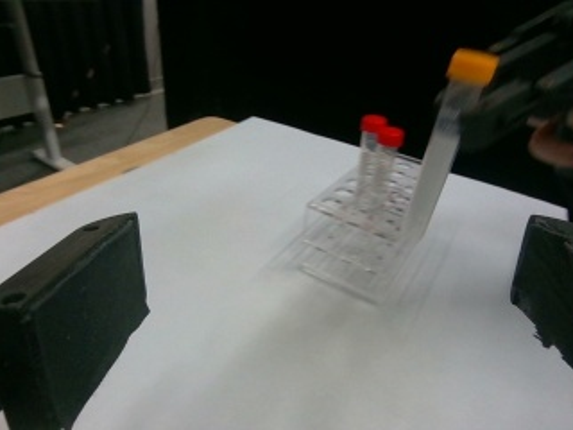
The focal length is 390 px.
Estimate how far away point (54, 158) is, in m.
1.690
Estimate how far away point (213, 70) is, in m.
1.468
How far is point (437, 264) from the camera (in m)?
0.387
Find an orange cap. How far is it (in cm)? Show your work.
Pixel: (471, 67)
Opposite edges: (450, 62), (494, 71)
Size in pixels = √((494 - 450)² + (71 - 62)²) = 45 px
Real size ≈ 2.2 cm
Distance from the camera = focal length · real size / size in pixels = 390 · 2.2 / 45 = 19.1 cm
